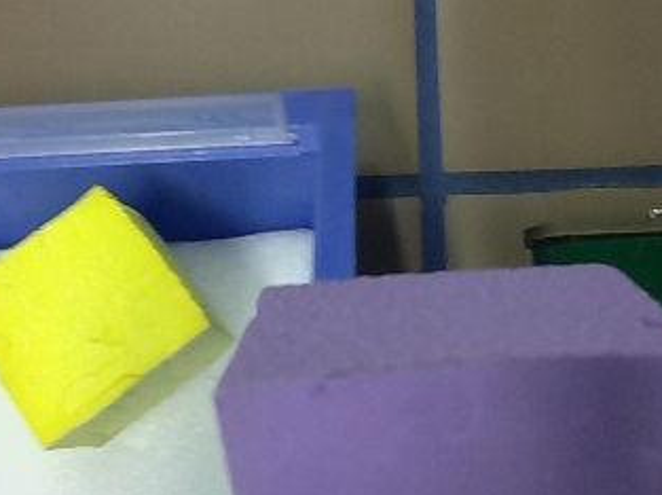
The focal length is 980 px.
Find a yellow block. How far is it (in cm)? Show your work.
Position in the image: (87, 314)
Endpoints: (4, 384), (172, 260)
Apparent size = √((172 − 4)² + (384 − 260)²) = 209 px
Actual size ≈ 6.3 cm
Depth = focal length × actual size / apparent size = 980 × 6.3 / 209 = 29.5 cm
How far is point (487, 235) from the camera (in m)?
0.40
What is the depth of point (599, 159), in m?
0.41
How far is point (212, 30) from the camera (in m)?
0.42
